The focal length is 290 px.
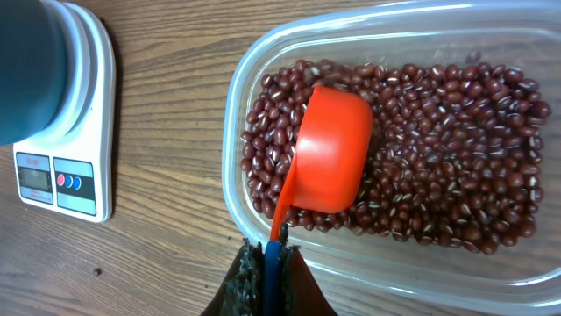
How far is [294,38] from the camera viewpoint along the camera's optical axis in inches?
5.29

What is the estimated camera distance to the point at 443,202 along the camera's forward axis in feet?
0.474

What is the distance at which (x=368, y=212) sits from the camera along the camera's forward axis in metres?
0.153

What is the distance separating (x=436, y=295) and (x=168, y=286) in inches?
8.71

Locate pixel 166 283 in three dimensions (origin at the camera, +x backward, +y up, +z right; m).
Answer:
(-0.264, -0.118, -0.105)

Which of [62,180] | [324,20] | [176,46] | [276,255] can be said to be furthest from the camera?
[62,180]

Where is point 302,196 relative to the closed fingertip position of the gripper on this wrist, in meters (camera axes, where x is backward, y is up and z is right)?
(-0.038, 0.017, 0.012)

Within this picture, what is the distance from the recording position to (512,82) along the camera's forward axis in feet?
0.429

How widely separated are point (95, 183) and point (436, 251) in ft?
0.968

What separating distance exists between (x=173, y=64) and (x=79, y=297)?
0.280 meters

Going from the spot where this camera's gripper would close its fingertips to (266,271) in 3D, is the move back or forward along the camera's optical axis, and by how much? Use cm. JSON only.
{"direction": "back", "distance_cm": 2.0}

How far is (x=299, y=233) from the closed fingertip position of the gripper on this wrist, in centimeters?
11.8

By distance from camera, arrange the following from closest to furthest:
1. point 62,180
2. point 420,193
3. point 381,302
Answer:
1. point 420,193
2. point 381,302
3. point 62,180

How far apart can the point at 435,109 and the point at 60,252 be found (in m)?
0.408

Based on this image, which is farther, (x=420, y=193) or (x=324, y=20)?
(x=420, y=193)

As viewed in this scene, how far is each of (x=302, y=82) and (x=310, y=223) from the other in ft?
0.247

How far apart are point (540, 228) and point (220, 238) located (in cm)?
21.1

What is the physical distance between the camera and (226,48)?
0.237 meters

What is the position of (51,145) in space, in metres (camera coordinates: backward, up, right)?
(-0.296, 0.012, -0.238)

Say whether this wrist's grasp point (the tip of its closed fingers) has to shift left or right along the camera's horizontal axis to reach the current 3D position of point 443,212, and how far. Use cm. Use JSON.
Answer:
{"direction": "right", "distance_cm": 8.4}

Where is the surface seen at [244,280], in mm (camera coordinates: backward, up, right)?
(-68, -30, -8)

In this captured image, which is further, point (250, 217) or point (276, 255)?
point (250, 217)

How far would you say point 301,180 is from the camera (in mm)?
129

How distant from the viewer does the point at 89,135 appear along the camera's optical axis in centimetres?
27.4

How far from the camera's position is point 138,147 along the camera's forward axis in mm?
279

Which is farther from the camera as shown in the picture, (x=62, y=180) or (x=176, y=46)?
(x=62, y=180)

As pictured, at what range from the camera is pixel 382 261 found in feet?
0.611
